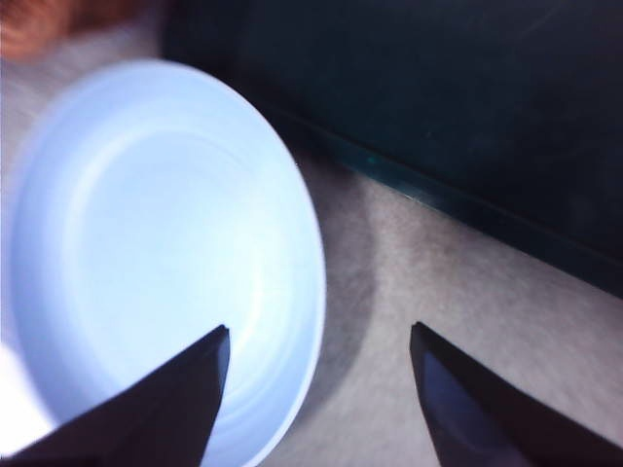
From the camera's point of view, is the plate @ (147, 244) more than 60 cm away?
No
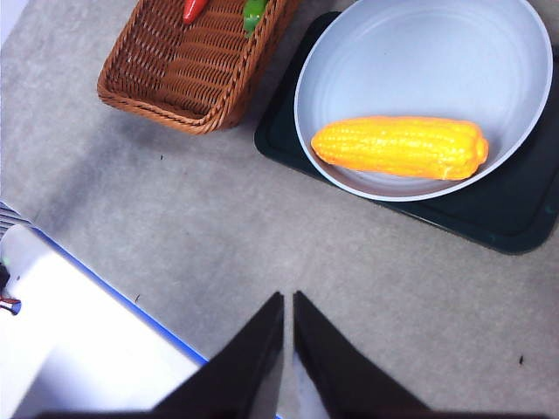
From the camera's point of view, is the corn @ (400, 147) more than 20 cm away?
Yes
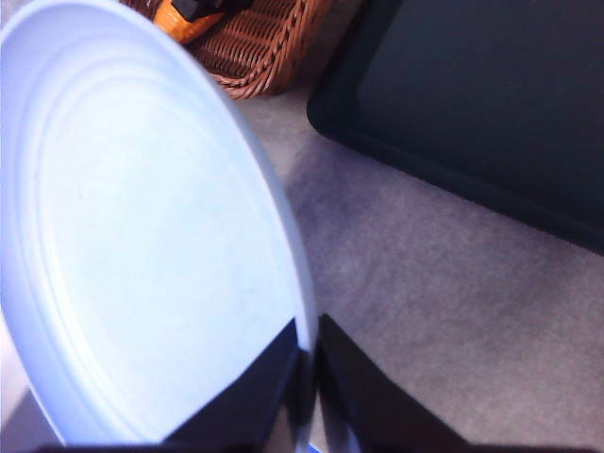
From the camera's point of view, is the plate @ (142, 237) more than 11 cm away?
Yes
